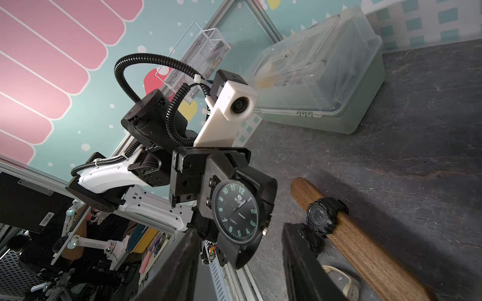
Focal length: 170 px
Operator: With view-space z negative in front of the camera, would the black round-faced wristwatch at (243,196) or the black watch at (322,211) have a z of smaller magnitude? Answer the black watch or the black round-faced wristwatch.
Robot: the black round-faced wristwatch
Operator: An arrow drawn on the photo from the black watch to the black round-faced wristwatch points which way horizontally, right or left?
Robot: left
Operator: Is this statement true or false: the black watch is not to the right of the black round-faced wristwatch?
Robot: false
Operator: Making a collage where they overlap and the real depth order is kept, which of the black watch or the black round-faced wristwatch goes behind?
Robot: the black watch
